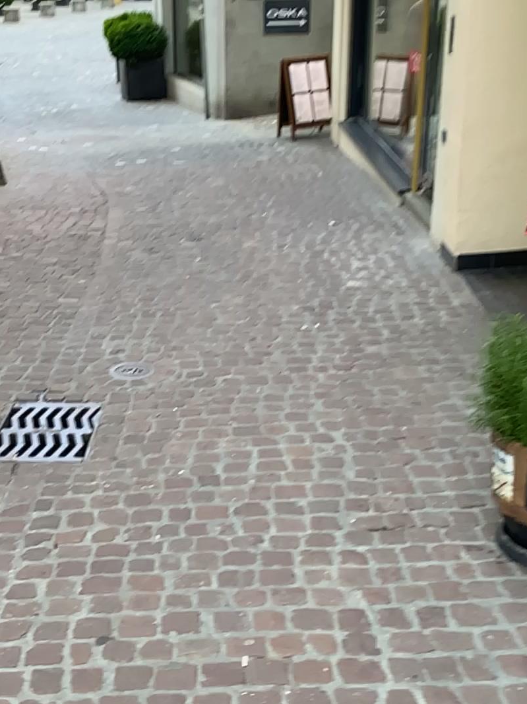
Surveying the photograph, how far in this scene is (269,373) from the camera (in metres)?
4.69

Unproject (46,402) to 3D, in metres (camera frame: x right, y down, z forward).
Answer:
(-0.91, 0.21, 4.36)

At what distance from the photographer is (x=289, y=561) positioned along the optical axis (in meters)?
3.12

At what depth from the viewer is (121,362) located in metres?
4.83

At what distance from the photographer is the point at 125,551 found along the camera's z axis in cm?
319

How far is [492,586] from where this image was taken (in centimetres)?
294

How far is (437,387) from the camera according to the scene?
4.45m

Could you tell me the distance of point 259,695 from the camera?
8.18 feet

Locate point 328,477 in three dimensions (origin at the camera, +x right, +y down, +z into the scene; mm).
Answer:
(226, 435, 3685)

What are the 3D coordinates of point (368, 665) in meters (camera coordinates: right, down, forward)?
(0.26, 0.77, 2.60)

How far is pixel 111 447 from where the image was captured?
3.96 m

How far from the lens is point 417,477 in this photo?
12.0 feet
